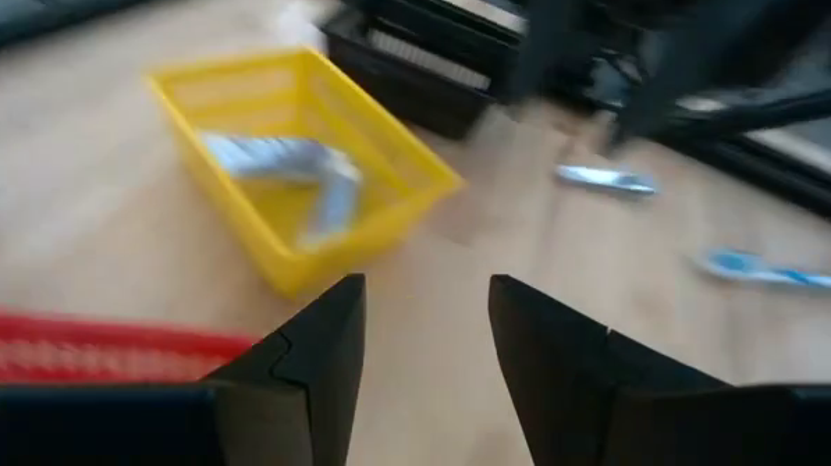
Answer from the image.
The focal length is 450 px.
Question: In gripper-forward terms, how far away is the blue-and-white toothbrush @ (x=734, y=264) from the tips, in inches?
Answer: approximately 7.9 inches

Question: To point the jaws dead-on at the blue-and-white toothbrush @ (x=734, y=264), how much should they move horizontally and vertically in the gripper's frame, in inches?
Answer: 9.5 inches right, then 3.4 inches down

